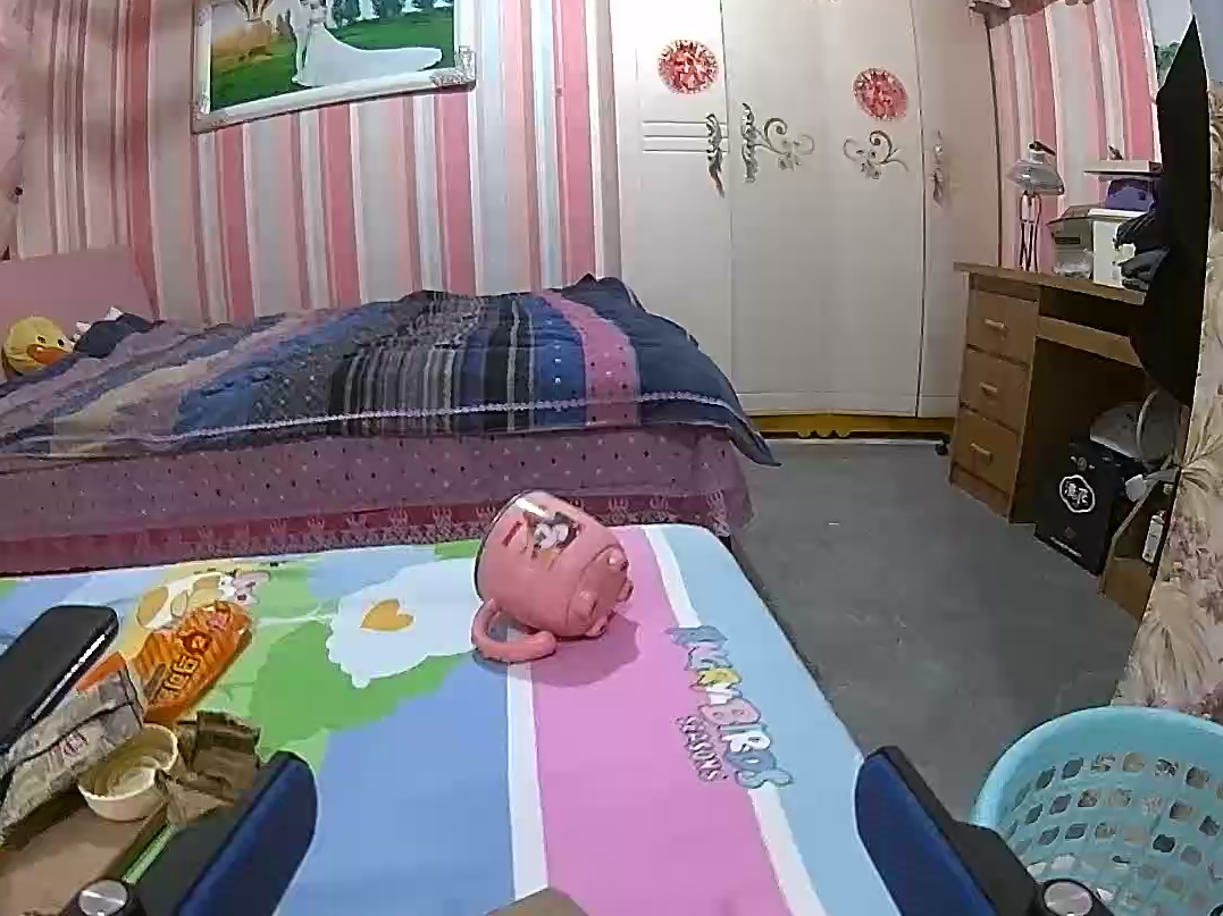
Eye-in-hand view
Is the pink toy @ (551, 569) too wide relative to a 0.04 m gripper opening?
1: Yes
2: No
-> 1
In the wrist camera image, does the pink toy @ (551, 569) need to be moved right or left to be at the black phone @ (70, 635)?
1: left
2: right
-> 1
